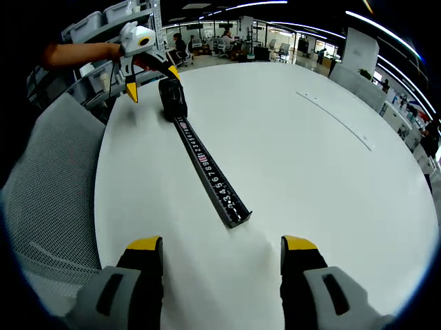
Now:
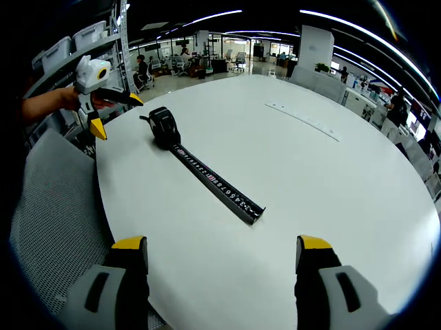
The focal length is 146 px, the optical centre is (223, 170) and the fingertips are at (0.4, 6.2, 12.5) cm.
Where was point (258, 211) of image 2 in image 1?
[243, 214]
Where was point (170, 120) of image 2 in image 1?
[176, 91]
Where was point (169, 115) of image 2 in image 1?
[177, 85]
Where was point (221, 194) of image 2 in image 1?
[206, 180]
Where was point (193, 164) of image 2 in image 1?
[189, 140]
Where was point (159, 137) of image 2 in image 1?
[166, 108]
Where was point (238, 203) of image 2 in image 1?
[221, 196]
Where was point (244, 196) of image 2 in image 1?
[232, 189]
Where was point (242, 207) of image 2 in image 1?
[225, 202]
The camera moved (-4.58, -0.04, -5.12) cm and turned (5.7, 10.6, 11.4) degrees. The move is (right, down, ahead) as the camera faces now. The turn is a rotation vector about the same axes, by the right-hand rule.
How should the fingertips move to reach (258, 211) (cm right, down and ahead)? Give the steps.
Same point in image 1: (243, 214)
Lens distortion: small
Corrected for the turn = (243, 214) rotated by (-5.7, -10.6, -11.4) degrees = (226, 227)
Parallax in x = 226 − 258 = -32 px
Pixels from centre = 226 − 223 = 3 px
Depth = (focal length × move right − pixels from centre × move ahead) / parallax = (146 × (-4.58) − 3 × (-5.12)) / (-32) = (-668.68 − (-15.36)) / (-32) = -653.32 / (-32) = 20.4 cm
Right of the camera ≈ 5.2 cm
Down from the camera ≈ 6.2 cm
From the fingertips = (right, down, depth) − fingertips = (5.2, 6.2, 20.4) − (0.4, 6.2, 12.5) = (4.8, 0.0, 7.9) cm
Between the fingers? no
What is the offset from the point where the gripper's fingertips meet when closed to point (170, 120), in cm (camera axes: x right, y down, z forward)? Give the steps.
Same point in image 1: (176, 91)
Lens distortion: too large to triangulate
Depth by eye ≈ 28.3 cm
Right of the camera ≈ -11.2 cm
Down from the camera ≈ -10.5 cm
From the fingertips = (right, down, depth) − fingertips = (-11.2, -10.5, 28.3) − (0.4, 6.2, 12.5) = (-11.6, -16.7, 15.8) cm
Between the fingers? no
